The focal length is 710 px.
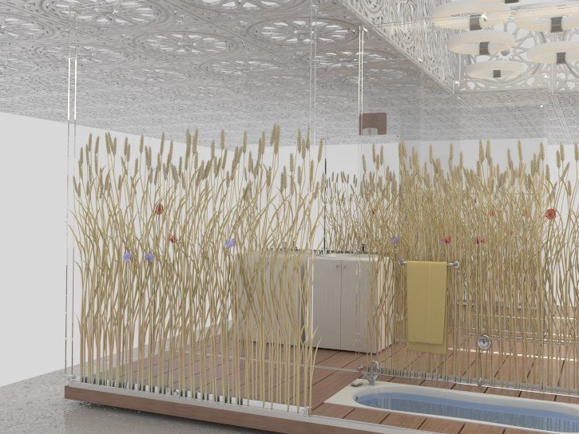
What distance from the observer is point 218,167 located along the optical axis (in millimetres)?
4389

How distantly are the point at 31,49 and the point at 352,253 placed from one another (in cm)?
378

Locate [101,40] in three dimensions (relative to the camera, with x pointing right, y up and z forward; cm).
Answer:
(-127, 120, 474)

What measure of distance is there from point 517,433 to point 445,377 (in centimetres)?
115

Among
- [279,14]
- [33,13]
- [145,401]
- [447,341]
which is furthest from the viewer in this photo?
[33,13]

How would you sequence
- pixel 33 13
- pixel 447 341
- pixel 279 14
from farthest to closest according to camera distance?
pixel 33 13
pixel 447 341
pixel 279 14

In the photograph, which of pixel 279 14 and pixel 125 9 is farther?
pixel 125 9

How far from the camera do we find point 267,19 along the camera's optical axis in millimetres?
4256

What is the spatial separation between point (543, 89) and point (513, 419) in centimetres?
217

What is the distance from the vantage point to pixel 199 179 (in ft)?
14.6

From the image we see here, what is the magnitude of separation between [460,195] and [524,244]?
54cm

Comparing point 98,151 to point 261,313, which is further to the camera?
point 98,151

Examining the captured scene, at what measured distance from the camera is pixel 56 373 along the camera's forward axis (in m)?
5.81

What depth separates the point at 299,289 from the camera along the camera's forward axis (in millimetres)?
4177

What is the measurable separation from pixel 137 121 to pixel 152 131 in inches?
5.4

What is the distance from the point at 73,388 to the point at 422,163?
293 centimetres

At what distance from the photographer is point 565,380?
4.78m

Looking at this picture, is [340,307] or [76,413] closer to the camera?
[76,413]

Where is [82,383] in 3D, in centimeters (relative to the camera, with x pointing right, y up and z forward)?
(-142, -114, 481)

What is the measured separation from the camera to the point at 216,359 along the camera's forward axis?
4.40 metres

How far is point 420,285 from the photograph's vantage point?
5.07 meters

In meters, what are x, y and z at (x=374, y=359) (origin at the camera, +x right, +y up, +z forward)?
(0.63, -1.06, 5.30)

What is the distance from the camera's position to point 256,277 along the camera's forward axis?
429cm
